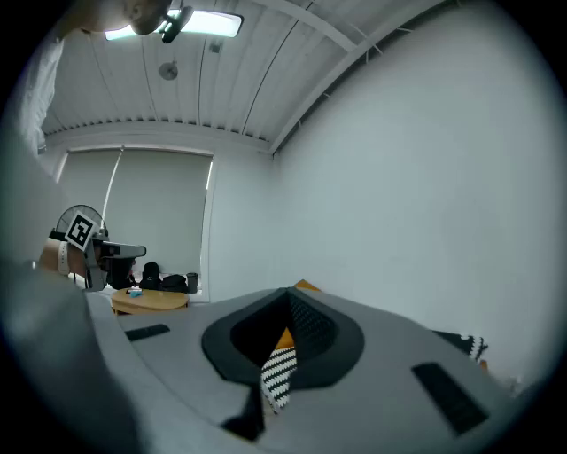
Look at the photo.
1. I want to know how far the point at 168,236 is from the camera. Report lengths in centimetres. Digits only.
145.7
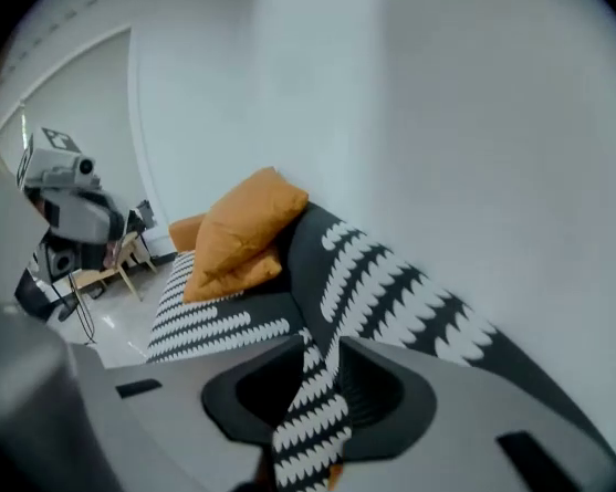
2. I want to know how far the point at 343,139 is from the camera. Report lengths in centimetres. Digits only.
29.2
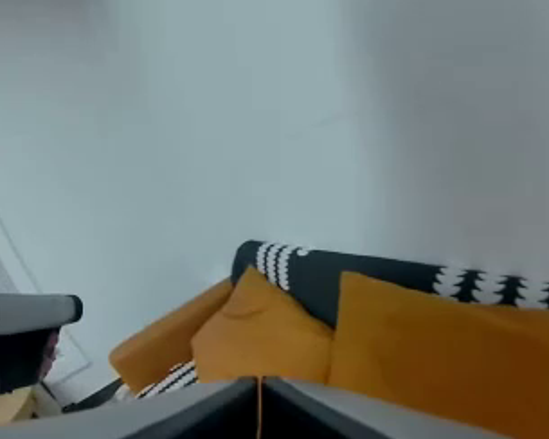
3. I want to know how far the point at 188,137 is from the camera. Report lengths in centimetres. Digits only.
102.1
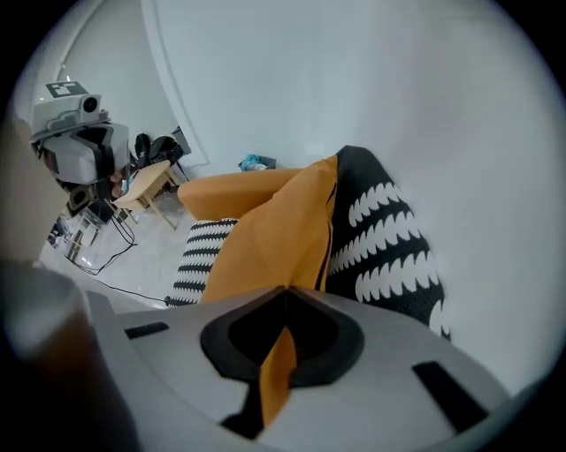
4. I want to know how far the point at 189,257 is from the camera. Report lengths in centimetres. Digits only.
43.3
